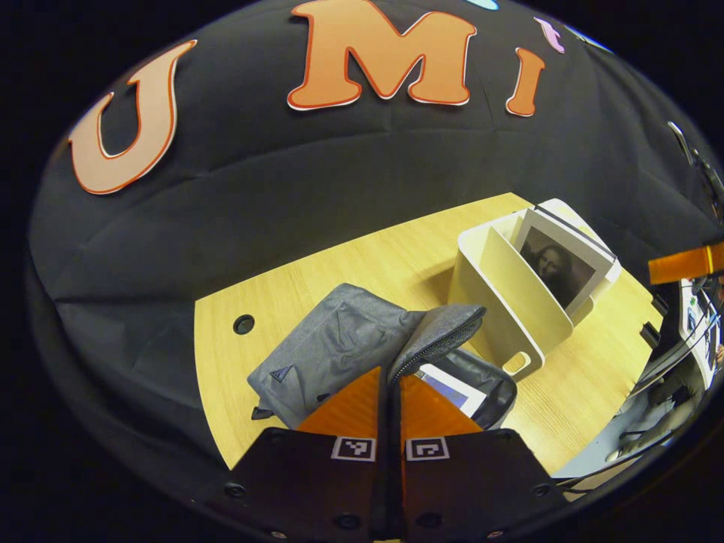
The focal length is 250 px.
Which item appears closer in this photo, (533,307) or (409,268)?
(533,307)

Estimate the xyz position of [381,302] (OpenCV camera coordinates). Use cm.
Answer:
(3.8, 6.8, 45.8)

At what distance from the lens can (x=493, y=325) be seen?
334mm

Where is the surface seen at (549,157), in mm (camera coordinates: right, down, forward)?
(776, -559, 678)

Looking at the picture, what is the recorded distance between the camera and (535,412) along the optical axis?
274 millimetres

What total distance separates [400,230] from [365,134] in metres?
0.34

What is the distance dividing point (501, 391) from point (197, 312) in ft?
2.42

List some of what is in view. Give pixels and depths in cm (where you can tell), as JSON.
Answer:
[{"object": "blue cover", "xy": [452, 388]}, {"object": "cream bookshelf", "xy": [498, 290]}, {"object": "portrait-cover book", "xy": [559, 265], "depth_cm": 29.3}, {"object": "grey schoolbag", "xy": [332, 347], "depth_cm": 40.6}, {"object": "wooden table", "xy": [354, 264], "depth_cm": 60.0}]

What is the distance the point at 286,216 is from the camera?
0.51 meters

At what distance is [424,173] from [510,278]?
37.4 centimetres

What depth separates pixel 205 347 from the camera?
1.534 feet

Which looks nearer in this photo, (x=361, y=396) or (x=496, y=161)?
(x=361, y=396)

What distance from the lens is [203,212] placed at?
40.1 cm

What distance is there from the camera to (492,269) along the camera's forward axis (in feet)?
1.32

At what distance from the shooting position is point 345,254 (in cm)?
63.0

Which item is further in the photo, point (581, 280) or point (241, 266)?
point (241, 266)

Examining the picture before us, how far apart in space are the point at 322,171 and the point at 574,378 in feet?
2.33

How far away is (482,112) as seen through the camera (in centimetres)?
44.0
